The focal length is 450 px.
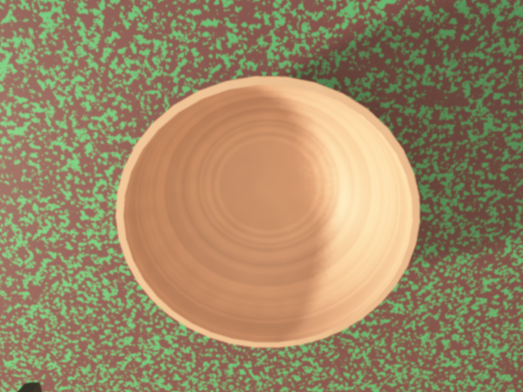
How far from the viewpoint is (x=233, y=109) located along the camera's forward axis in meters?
0.200

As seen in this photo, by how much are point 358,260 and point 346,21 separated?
111 mm

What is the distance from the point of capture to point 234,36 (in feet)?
0.664

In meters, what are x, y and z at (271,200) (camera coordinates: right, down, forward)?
(0.005, 0.002, 0.230)

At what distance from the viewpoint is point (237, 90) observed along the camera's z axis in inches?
7.12

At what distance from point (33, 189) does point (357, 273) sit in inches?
6.68

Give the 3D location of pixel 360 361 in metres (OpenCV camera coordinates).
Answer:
(0.062, 0.103, 0.278)

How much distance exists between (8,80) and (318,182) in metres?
0.155

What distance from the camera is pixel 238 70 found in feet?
0.683

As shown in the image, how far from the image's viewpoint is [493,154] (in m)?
0.223

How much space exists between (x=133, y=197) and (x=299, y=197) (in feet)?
0.272

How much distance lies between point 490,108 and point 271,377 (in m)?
0.200

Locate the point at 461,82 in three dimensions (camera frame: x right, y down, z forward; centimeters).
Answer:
(9.4, -5.3, 20.9)

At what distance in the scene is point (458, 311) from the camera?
262 millimetres

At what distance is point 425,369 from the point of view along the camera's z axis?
28.0cm

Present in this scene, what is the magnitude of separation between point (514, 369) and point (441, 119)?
0.571 feet

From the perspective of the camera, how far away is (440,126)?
0.714ft

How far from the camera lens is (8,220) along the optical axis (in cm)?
24.1
